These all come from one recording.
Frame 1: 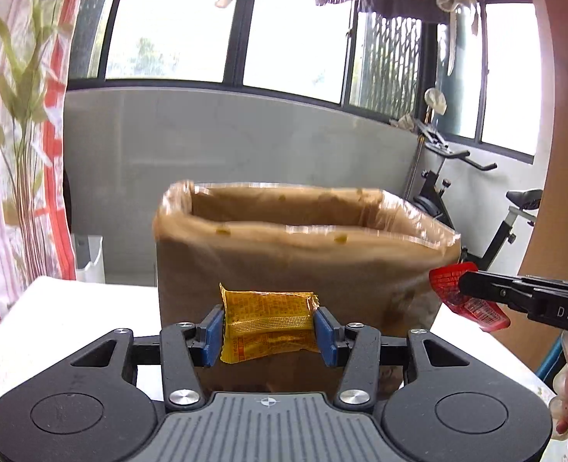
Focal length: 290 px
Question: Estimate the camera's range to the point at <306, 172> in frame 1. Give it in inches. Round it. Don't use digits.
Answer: sixty-six inches

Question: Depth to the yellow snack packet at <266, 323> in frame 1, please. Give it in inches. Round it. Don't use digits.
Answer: six inches

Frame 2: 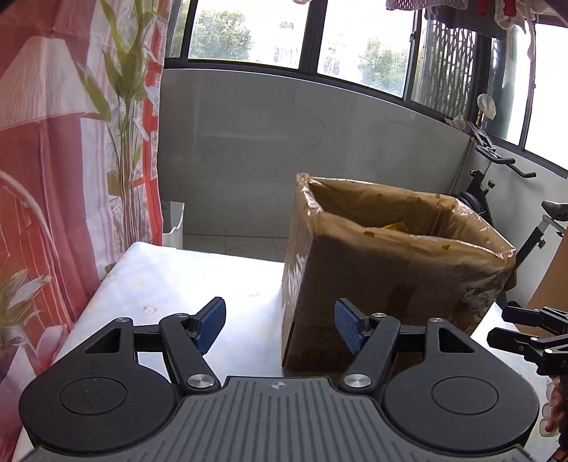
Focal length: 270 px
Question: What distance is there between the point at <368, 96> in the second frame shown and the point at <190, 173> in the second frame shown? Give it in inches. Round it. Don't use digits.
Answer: forty-five inches

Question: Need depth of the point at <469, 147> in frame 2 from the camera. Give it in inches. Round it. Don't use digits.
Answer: sixty-three inches

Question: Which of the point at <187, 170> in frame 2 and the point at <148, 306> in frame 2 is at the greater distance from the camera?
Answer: the point at <187, 170> in frame 2

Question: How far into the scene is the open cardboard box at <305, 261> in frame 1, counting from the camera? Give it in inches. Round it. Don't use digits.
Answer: nine inches

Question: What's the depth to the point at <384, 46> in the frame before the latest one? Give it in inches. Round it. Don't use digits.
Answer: seventy inches

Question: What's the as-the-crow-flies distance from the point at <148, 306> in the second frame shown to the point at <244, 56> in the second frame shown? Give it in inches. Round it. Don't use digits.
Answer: fifty-seven inches

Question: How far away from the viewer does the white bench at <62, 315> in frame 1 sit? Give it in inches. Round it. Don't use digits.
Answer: fourteen inches

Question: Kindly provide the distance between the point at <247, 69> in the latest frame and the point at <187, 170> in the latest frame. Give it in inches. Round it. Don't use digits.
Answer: twenty-six inches

